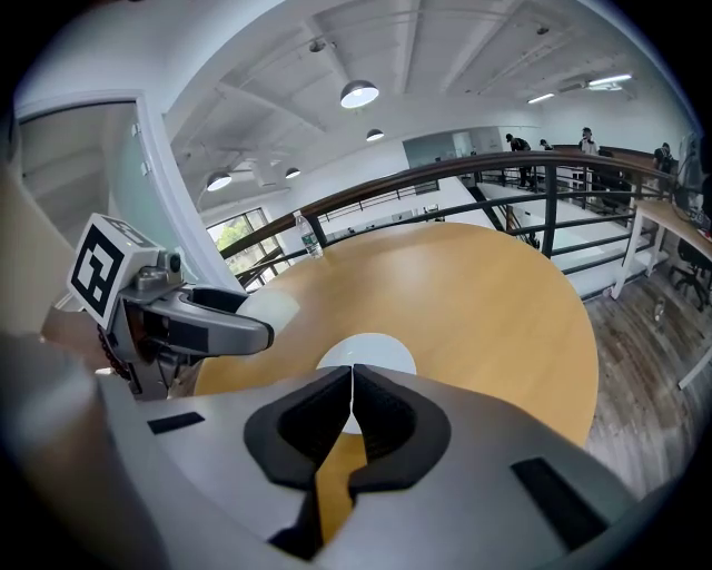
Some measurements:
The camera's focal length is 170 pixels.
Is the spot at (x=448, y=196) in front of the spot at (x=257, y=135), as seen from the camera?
No.
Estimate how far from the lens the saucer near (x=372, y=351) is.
0.25 metres.
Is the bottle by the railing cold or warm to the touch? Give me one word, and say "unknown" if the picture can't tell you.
Unknown
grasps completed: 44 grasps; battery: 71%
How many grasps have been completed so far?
44 grasps have been completed so far.
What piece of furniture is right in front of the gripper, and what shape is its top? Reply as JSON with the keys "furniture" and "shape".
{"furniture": "table", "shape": "round"}
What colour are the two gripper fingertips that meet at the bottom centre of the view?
The two gripper fingertips are black.
